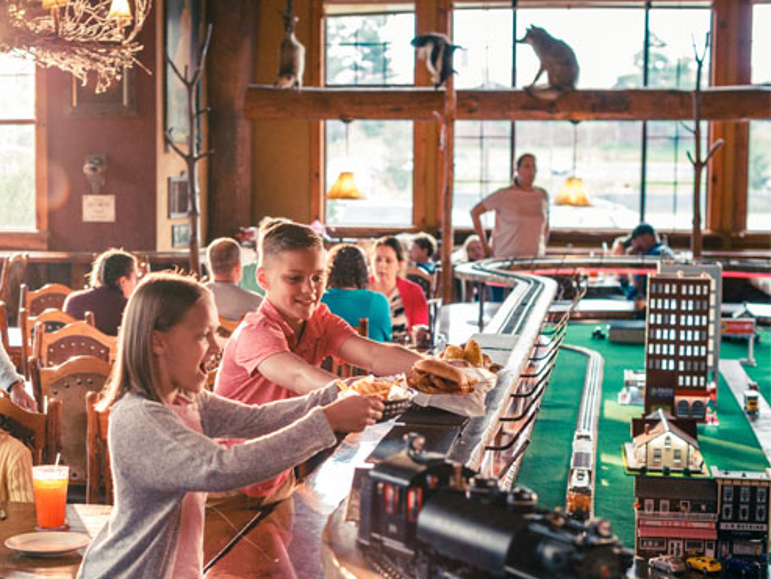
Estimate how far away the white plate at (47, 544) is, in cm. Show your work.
Endpoints: (4, 544), (90, 541)
Physical size ≈ 19.9 cm
Size in pixels = √((90 - 4)² + (544 - 541)²) = 86 px
Focal length ≈ 1240 px
Depth = focal length × physical size / size in pixels = 1240 × 19.9 / 86 = 286.9 cm
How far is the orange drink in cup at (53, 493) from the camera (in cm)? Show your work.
Endpoints: (51, 464), (51, 530)
Physical size ≈ 15.9 cm
Size in pixels = 530 - 464 = 66 px
Depth = focal length × physical size / size in pixels = 1240 × 15.9 / 66 = 298.7 cm
